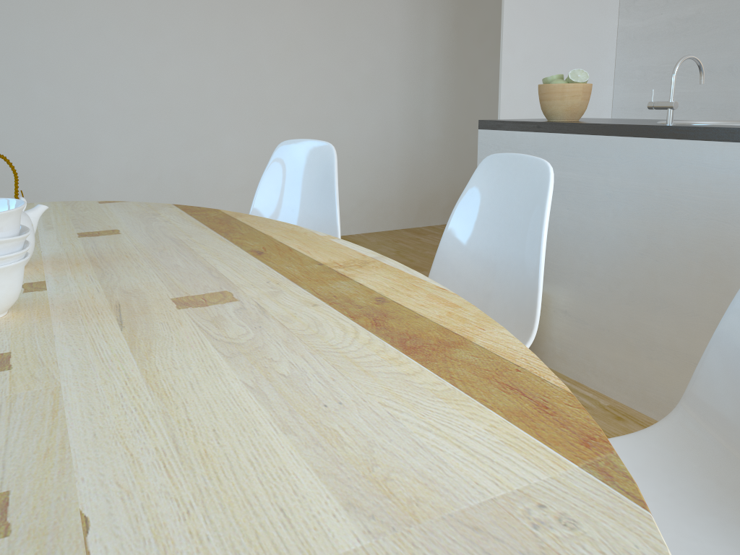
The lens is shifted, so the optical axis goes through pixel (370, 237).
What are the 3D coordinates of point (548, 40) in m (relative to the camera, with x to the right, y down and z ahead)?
(1.10, -1.22, 3.97)

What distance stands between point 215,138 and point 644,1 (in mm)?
2943

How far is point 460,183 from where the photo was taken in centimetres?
552

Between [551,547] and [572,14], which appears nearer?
[551,547]

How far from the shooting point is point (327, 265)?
3.89 ft

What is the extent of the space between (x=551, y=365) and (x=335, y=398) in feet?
6.65

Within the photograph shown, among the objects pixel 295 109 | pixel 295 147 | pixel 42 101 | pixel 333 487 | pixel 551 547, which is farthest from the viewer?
pixel 295 109

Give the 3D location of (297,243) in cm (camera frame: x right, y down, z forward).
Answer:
(-16, 1, 137)

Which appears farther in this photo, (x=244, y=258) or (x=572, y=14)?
(x=572, y=14)

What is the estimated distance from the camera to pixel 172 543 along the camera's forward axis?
0.44 meters

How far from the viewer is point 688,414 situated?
1.05 m

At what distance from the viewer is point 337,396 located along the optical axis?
655mm

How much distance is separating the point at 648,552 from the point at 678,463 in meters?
0.66

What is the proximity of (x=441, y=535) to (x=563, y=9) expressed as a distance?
13.3ft

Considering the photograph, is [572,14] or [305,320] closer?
[305,320]

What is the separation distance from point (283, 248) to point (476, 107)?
4.42 m

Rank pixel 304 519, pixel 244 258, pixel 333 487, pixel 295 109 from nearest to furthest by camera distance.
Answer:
pixel 304 519 < pixel 333 487 < pixel 244 258 < pixel 295 109

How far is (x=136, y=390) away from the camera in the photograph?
0.67m

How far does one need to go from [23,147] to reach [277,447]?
13.1 feet

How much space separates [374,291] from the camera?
3.34 ft

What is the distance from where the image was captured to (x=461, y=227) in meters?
1.67

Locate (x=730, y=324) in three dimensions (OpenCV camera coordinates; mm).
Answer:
(569, 137, 1008)

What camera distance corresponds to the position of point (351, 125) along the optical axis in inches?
194
